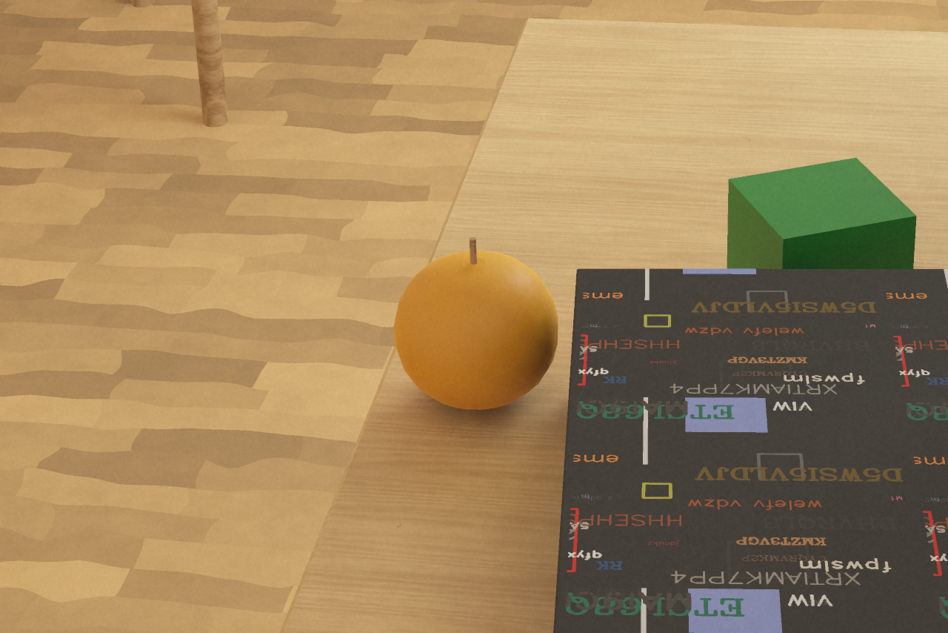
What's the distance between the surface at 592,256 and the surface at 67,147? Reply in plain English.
From the surface at 592,256 to the surface at 67,147 it is 1671 mm.
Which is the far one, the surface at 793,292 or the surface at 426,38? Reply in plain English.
In terms of distance to the camera, between the surface at 793,292 and the surface at 426,38 the larger belongs to the surface at 426,38.
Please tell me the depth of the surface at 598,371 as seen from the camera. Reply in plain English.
The picture puts the surface at 598,371 at a depth of 836 mm.
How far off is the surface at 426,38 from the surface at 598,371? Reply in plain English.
The surface at 598,371 and the surface at 426,38 are 2041 mm apart.
